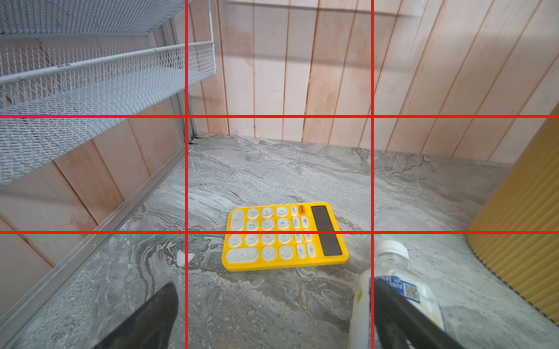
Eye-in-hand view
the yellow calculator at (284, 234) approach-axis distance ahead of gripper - 11.6 cm.
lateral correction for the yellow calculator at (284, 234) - Right.
